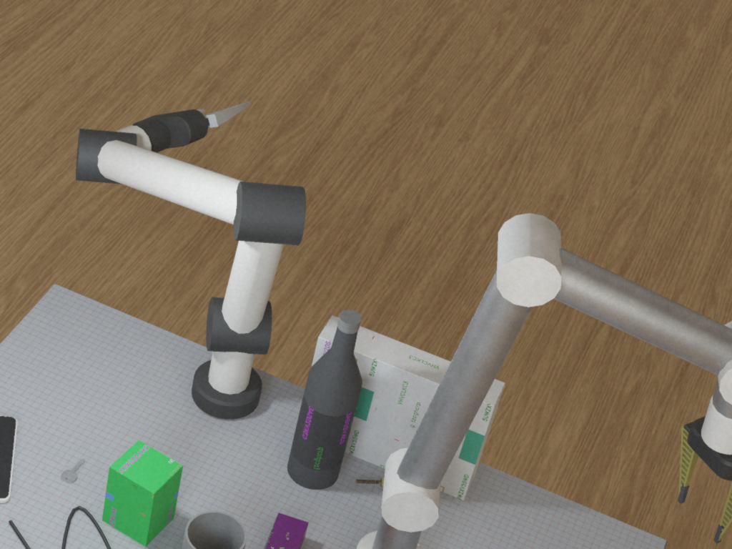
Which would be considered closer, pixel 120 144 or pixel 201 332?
pixel 120 144

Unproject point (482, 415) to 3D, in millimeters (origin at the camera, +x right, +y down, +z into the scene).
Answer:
(162, 197, 2459)

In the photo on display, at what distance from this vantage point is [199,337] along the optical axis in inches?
146.14

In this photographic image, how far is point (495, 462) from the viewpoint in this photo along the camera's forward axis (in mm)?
3592

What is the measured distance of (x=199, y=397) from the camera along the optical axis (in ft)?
8.50

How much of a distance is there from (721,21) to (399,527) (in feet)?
10.50

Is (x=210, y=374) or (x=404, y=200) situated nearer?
(x=210, y=374)

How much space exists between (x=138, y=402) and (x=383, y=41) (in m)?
2.32

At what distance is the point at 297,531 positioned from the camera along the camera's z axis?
2413 millimetres

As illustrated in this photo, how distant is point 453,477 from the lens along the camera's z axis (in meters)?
2.55

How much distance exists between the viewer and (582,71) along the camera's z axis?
480.5cm

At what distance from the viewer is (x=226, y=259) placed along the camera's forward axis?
3920 mm

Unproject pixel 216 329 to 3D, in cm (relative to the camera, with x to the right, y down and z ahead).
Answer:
(-21.2, 7.8, 250.0)

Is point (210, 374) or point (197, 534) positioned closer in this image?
point (197, 534)

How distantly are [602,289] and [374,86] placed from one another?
100.72 inches

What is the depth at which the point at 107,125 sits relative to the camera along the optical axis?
13.828 feet

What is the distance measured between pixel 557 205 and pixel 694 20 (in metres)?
1.12
